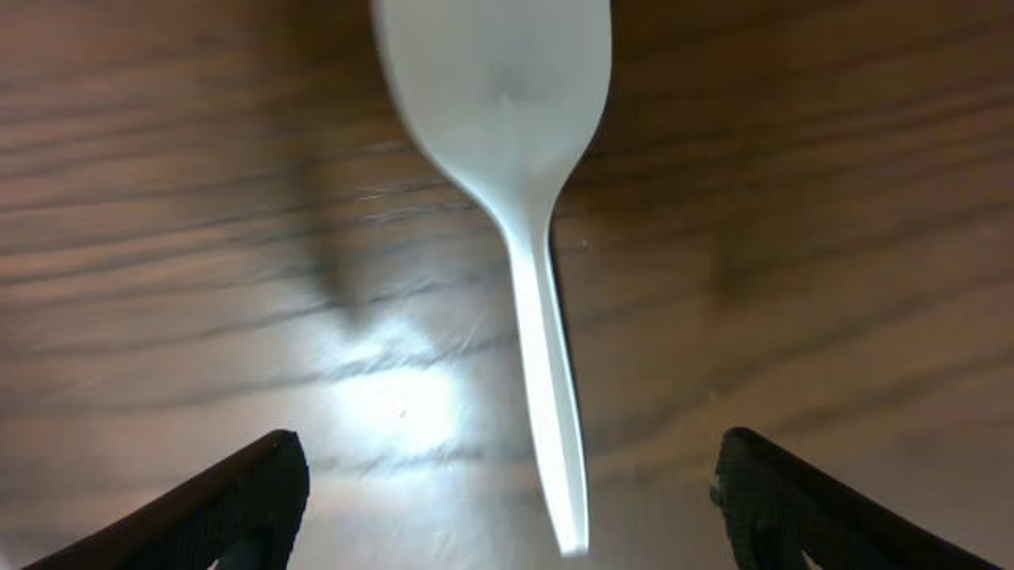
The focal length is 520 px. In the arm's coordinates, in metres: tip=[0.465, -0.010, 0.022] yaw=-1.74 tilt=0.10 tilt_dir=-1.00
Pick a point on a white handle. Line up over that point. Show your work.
White handle: at (555, 418)
Spot straight below the gripper: (493, 383)
Error right in the image ≈ 0.016 m
Error up in the image ≈ -0.010 m
Image right, in the arm's axes = (cos(yaw), sin(yaw)) = (cos(-1.74), sin(-1.74)) = (-0.168, -0.986)
Image up, in the arm's axes = (-sin(yaw), cos(yaw)) = (0.986, -0.168)
Move = error right × image right + error up × image up = 0.016 × (-0.168, -0.986) + (-0.010) × (0.986, -0.168) = (-0.013, -0.014) m
Target = tip + move = (0.465, -0.010) + (-0.013, -0.014) = (0.452, -0.024) m
Distance to move = √((-0.013)² + (-0.014)²) = 0.019 m
Already lined up (within 0.02 m)? 0.019 < 0.02, so yes
